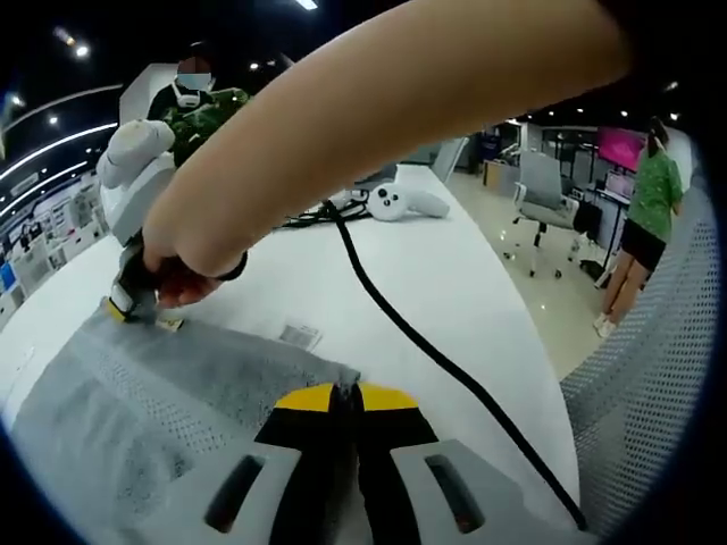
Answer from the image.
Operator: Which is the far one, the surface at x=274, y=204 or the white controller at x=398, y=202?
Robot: the white controller at x=398, y=202
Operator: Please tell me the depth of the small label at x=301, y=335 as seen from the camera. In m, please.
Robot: 0.164 m
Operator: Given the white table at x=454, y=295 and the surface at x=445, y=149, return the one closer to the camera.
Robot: the white table at x=454, y=295
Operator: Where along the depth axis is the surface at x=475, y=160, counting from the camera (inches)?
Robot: 203.8 in
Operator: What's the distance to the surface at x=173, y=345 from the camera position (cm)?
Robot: 14.5 cm
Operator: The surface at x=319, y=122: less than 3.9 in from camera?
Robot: yep
